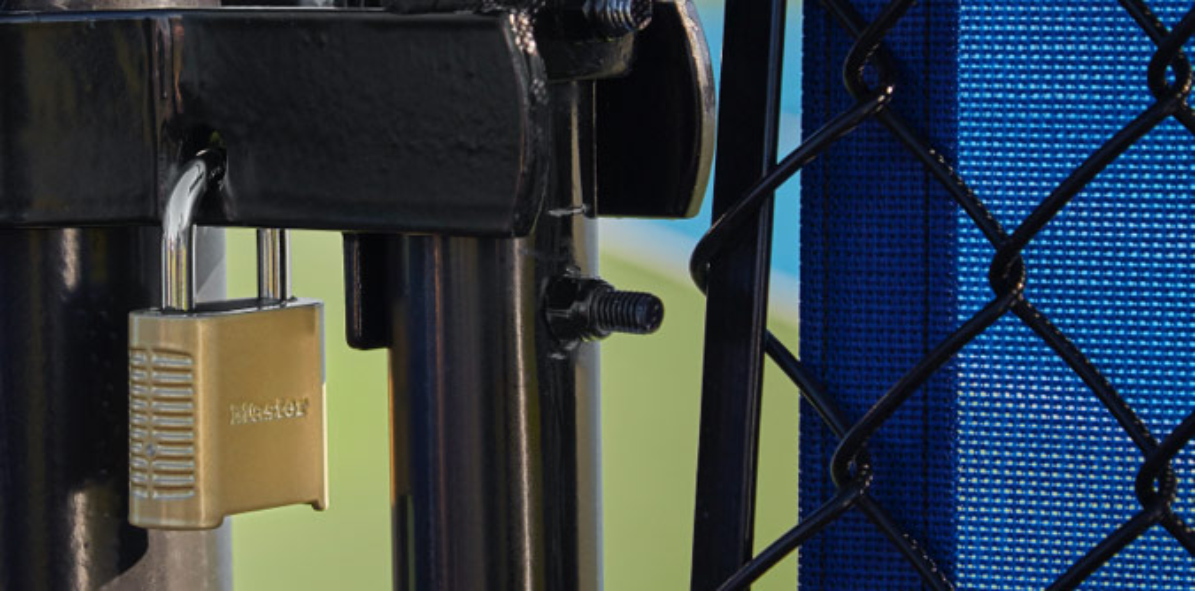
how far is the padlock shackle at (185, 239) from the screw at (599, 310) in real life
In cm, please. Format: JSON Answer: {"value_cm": 10.6}
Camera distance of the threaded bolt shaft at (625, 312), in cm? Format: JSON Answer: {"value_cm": 57.6}
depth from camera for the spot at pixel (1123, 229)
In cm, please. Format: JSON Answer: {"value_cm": 55.3}
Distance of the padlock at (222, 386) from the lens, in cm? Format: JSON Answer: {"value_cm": 59.2}
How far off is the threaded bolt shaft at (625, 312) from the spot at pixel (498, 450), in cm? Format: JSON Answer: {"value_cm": 4.7}
